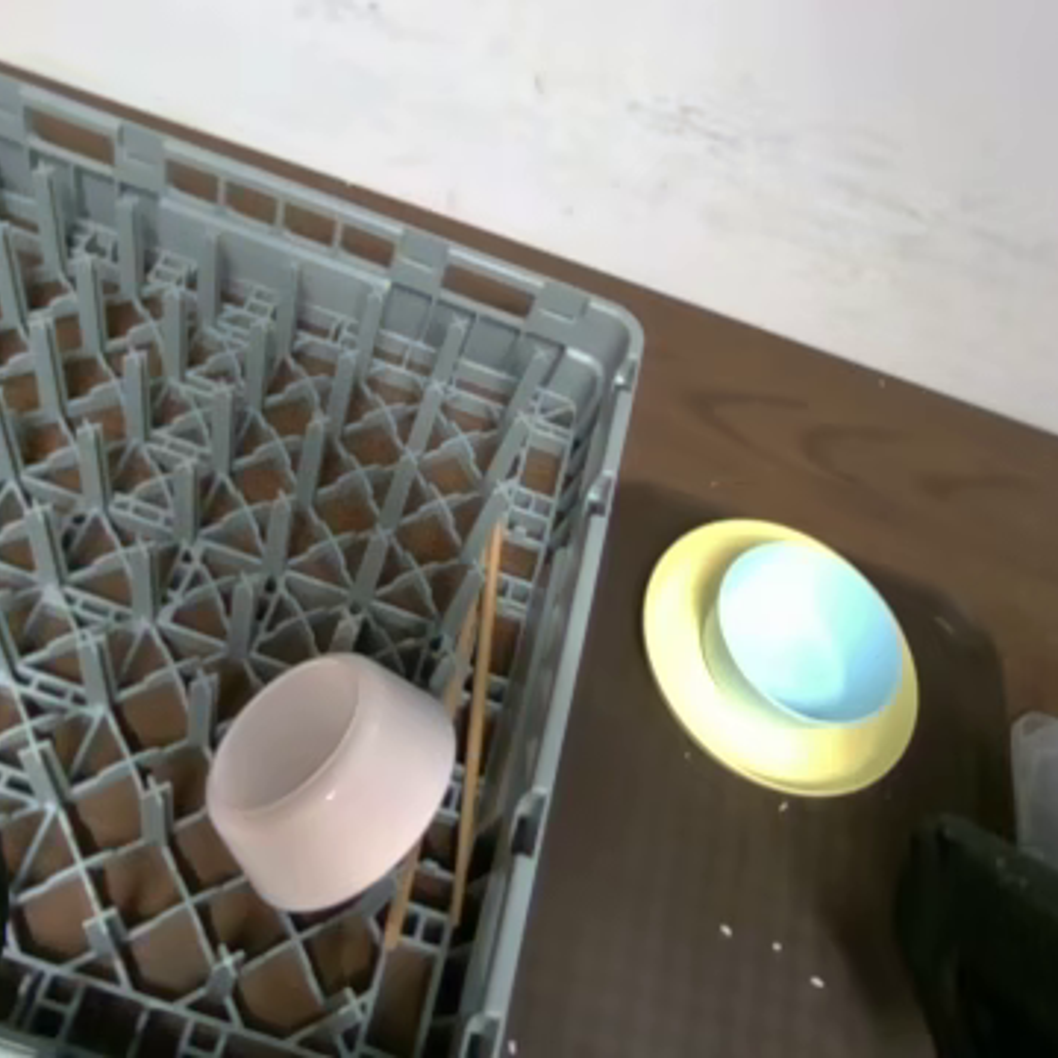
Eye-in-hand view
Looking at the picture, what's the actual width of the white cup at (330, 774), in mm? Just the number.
109
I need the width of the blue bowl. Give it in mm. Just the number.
119
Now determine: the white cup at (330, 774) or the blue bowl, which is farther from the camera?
blue bowl
